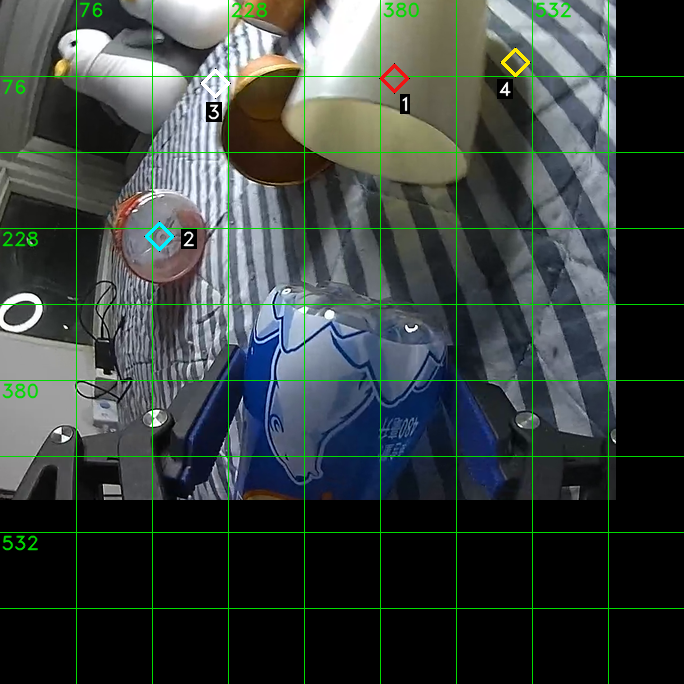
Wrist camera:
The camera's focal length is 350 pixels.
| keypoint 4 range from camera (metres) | 0.124 |
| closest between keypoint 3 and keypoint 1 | keypoint 1 |
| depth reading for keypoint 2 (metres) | 0.291 |
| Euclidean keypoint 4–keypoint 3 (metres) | 0.395 |
